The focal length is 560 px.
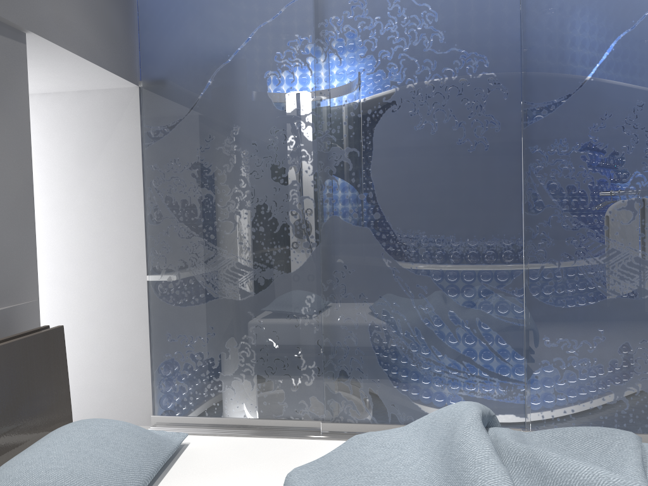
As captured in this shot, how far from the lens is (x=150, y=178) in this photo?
10.6ft

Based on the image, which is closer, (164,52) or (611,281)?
(611,281)

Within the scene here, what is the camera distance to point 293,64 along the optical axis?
3079 mm

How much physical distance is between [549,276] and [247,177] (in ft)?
5.58

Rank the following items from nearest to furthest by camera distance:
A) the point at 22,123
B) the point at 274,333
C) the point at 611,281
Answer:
the point at 22,123 < the point at 611,281 < the point at 274,333

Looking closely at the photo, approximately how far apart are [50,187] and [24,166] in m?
1.17

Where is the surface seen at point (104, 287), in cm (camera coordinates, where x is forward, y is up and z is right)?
(335, -27, -131)

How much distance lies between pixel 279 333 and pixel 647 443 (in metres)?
1.88

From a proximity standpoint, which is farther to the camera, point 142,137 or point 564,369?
point 142,137

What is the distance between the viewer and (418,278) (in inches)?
118

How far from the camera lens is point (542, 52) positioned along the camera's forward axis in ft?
9.29

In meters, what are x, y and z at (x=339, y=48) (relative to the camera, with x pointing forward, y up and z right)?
(3.01, 1.04, 0.08)

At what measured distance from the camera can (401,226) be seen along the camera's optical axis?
9.86 feet

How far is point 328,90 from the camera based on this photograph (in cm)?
303

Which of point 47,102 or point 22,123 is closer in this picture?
point 22,123

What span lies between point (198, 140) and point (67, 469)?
208 cm

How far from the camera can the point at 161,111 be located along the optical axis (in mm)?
3213

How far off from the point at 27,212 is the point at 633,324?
287 cm

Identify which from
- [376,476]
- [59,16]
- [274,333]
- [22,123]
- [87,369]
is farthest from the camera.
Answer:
[87,369]

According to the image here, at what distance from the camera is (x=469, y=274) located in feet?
9.71

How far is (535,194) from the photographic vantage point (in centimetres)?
287

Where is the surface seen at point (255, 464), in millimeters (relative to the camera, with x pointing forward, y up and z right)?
(1799, -709, -218)

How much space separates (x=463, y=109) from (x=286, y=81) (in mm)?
966
